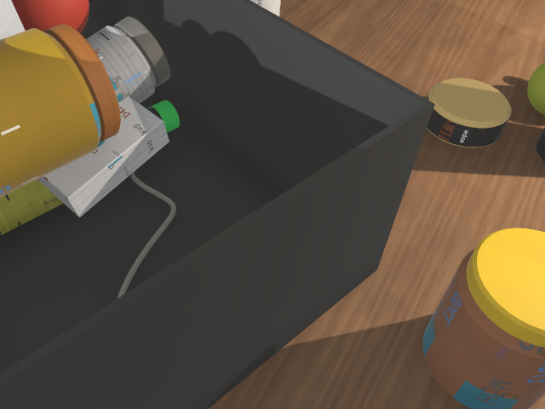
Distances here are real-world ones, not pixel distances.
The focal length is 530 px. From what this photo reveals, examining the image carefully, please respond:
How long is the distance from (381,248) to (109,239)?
229 mm

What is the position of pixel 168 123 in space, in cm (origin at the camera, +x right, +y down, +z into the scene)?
(-10.1, -7.9, 50.7)

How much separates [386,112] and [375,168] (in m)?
0.05

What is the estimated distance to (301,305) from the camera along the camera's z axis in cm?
37.0

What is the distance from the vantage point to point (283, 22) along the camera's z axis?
0.38 m

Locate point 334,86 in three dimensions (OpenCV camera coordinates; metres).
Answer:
(0.043, -0.083, 0.375)

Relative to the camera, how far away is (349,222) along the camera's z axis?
34.1 centimetres

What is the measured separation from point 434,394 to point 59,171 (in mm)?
309

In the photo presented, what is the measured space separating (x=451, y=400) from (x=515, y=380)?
61 millimetres

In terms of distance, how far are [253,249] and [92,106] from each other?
0.448 ft

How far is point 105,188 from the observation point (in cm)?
38.3

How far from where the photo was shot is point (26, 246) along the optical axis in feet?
1.44

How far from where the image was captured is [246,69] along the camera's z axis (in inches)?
17.44

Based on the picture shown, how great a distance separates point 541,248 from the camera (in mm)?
336

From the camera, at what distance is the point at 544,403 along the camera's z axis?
379mm

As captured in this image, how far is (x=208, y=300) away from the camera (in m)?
0.27

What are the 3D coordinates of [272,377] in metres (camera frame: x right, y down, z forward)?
(0.000, 0.123, 0.378)
